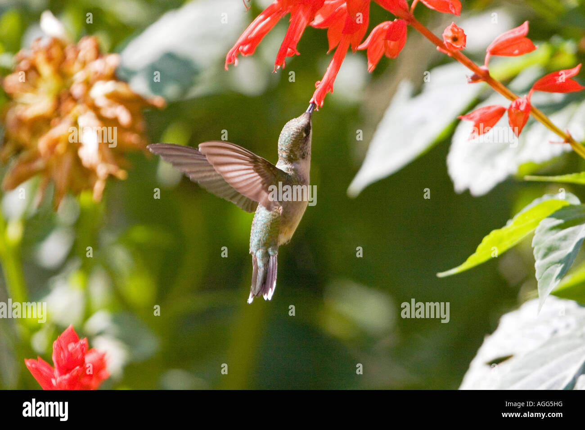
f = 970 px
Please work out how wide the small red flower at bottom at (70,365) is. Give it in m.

0.031

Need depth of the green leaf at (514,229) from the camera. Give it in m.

0.395

